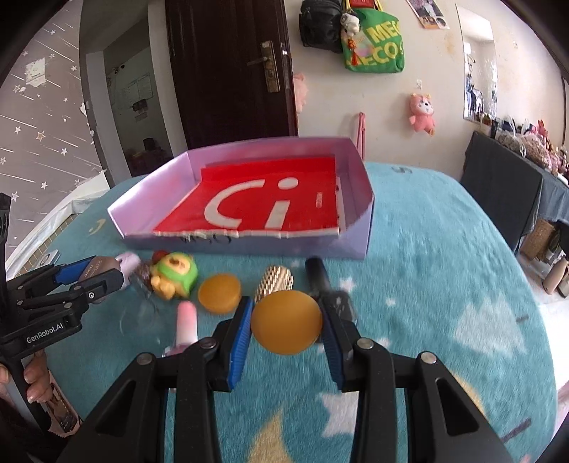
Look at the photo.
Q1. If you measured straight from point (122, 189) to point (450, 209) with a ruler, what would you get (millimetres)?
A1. Approximately 764 mm

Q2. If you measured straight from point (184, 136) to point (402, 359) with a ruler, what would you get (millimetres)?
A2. Approximately 1604 mm

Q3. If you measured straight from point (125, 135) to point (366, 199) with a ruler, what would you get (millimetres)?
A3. Approximately 5261 mm

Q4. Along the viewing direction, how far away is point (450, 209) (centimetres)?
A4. Approximately 24.7 cm

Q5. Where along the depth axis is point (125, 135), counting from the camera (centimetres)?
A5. Approximately 330.7 cm

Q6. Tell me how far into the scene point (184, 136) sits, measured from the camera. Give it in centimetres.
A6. Approximately 124.3 cm

